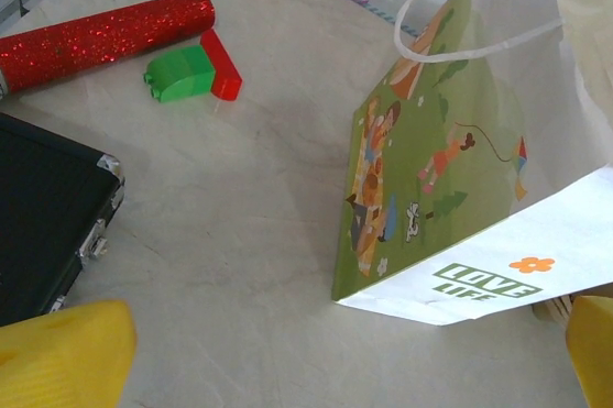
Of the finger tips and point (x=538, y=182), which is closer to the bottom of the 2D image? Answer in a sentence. The finger tips are closer to the bottom edge than point (x=538, y=182).
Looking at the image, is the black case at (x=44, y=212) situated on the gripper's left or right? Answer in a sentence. To line up with the black case at (x=44, y=212), the gripper must shift left.
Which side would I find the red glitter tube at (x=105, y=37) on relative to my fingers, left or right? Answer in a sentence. To reach the red glitter tube at (x=105, y=37), the hand has to go left.
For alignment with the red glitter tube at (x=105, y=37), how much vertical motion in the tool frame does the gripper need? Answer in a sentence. According to the wrist camera, the red glitter tube at (x=105, y=37) sits relative to the claw's center line at 8 millimeters up.
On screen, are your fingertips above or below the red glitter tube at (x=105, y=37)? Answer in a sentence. The fingertips appear below the red glitter tube at (x=105, y=37) in the photo.
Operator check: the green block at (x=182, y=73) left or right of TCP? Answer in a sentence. The side of the gripper that the green block at (x=182, y=73) is on is the left.
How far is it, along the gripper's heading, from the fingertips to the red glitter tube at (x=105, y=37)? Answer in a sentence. To be level with the red glitter tube at (x=105, y=37), the gripper must still advance 291 millimeters.
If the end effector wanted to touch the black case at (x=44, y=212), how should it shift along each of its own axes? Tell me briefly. Move 174 millimeters left, 64 millimeters down and 140 millimeters forward.
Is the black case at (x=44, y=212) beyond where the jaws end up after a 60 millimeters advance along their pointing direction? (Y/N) Y
